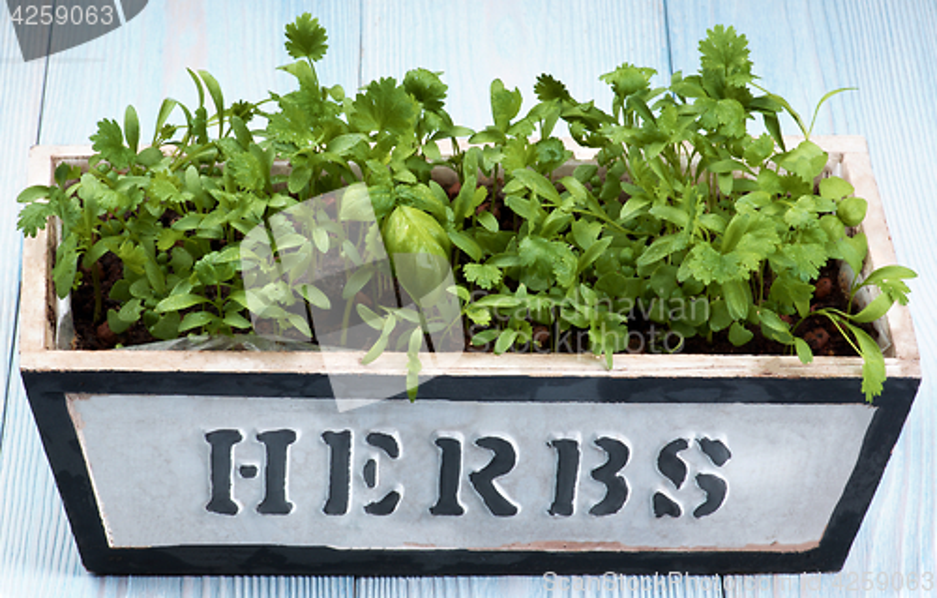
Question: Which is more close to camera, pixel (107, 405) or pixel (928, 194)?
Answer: The nearer to the camera, of pixel (107, 405) and pixel (928, 194), is pixel (107, 405).

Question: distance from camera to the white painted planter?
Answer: From the viewpoint of this photo, the white painted planter is 55.8 cm away.

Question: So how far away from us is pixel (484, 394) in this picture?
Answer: The camera sees pixel (484, 394) at a depth of 54.0 cm.

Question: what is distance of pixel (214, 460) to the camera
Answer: Seen from the camera, pixel (214, 460) lies at a depth of 55.8 cm.

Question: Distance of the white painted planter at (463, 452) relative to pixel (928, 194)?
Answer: distance from pixel (928, 194) to the white painted planter at (463, 452) is roughly 27.9 cm

